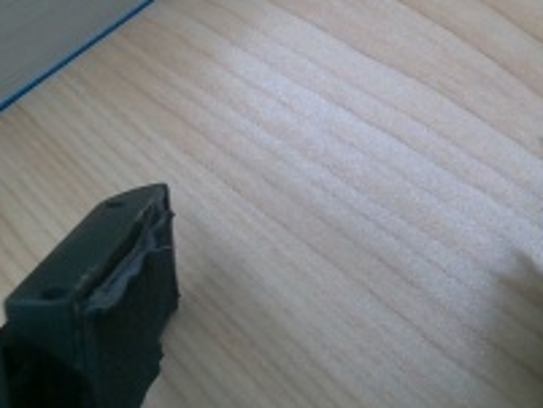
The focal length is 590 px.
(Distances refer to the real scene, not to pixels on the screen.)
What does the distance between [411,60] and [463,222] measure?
4.0 centimetres

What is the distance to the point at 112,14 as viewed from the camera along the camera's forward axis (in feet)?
0.436

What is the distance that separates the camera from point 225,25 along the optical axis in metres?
0.135

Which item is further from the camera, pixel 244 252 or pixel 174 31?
pixel 174 31

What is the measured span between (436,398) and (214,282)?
4.3 centimetres

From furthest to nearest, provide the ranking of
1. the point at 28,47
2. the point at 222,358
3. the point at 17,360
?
the point at 28,47 → the point at 222,358 → the point at 17,360

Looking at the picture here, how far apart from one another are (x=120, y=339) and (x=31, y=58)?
0.078 meters

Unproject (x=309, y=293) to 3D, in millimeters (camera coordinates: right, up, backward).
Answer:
(7, -16, -106)

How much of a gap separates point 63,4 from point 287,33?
0.156 ft

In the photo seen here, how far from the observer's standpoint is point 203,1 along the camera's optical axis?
5.46 inches

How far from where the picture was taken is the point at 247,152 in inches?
4.71

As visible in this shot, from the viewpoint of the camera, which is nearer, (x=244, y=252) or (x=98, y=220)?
(x=98, y=220)

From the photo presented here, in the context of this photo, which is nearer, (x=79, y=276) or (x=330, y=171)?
(x=79, y=276)

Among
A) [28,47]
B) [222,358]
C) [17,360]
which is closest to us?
[17,360]

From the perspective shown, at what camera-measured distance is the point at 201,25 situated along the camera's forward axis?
5.33 inches

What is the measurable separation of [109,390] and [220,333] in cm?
3.7

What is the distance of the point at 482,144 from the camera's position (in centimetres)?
11.7

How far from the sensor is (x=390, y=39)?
13.0cm

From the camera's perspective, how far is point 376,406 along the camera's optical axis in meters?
0.097

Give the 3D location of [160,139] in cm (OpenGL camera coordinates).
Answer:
(-2.2, 1.3, -12.2)

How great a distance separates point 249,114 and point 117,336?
0.212ft

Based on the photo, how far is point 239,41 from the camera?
5.22 inches

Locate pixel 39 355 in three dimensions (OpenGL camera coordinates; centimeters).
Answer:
(-2.4, -1.6, -6.5)
